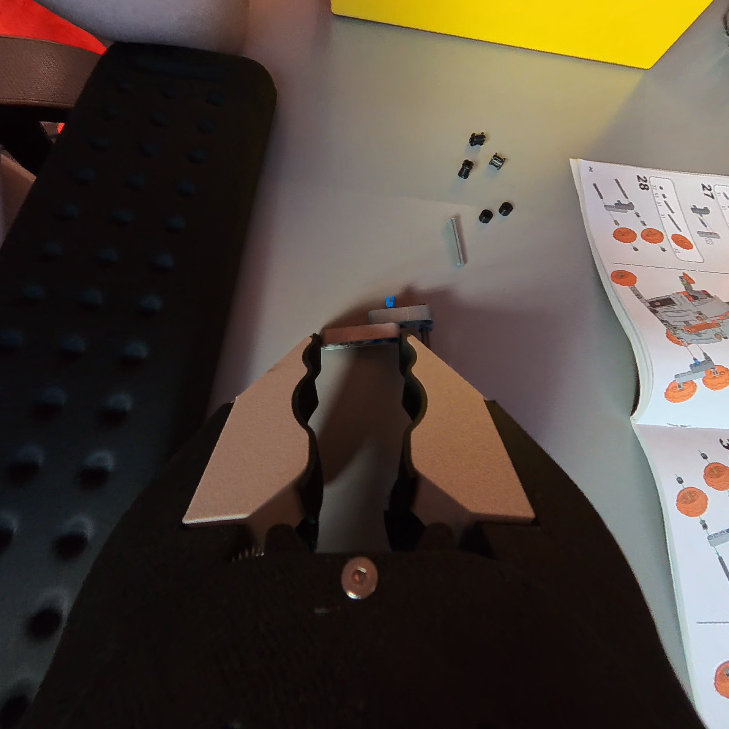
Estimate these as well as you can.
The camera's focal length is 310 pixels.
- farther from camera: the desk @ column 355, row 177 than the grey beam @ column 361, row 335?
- yes
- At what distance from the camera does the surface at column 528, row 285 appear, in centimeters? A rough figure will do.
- roughly 18 centimeters
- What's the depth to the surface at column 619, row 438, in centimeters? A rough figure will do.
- roughly 16 centimeters
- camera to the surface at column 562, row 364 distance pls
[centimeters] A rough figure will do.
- roughly 17 centimeters
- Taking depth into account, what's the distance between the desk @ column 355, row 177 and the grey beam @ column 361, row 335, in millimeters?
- roughly 112 millimeters
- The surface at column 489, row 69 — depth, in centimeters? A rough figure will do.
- roughly 24 centimeters
